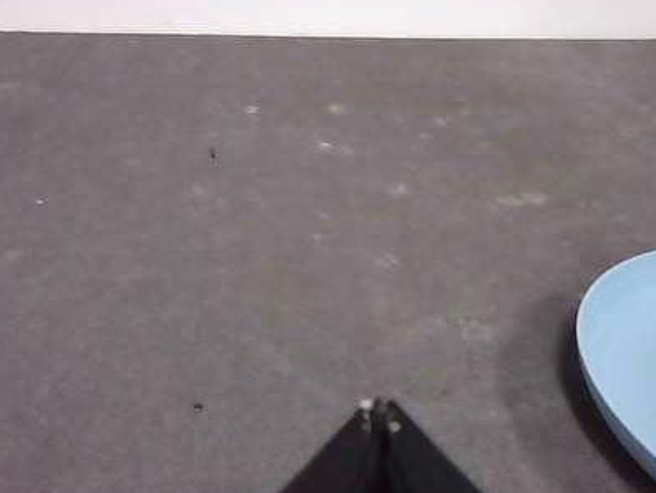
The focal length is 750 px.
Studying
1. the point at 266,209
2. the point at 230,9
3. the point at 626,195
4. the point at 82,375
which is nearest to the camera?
the point at 82,375

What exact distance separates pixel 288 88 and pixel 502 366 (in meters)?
0.364

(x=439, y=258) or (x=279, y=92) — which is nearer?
(x=439, y=258)

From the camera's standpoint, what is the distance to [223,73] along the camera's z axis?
0.648 metres

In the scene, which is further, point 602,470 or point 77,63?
point 77,63

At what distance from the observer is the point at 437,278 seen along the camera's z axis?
38.4 cm

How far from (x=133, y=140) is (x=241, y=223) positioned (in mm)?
136

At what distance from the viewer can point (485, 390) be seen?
310 millimetres

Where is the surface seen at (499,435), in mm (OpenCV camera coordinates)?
(67, 74, 288)

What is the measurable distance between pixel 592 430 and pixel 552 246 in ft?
0.486

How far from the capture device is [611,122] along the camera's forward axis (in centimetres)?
58.6

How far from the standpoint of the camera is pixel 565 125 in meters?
0.576

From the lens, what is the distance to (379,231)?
42.4 cm

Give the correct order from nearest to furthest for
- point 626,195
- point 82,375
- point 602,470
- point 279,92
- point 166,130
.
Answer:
point 602,470 < point 82,375 < point 626,195 < point 166,130 < point 279,92

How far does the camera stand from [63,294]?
36.3cm

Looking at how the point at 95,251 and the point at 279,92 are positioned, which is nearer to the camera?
the point at 95,251

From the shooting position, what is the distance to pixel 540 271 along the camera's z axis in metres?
0.394

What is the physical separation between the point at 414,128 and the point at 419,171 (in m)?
0.077

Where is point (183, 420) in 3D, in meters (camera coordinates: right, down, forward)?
(-0.055, 0.067, 0.292)

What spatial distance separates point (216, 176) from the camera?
1.571ft

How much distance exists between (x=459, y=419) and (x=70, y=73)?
1.551ft

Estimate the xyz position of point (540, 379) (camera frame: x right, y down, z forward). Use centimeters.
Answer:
(9.1, 5.7, 31.7)
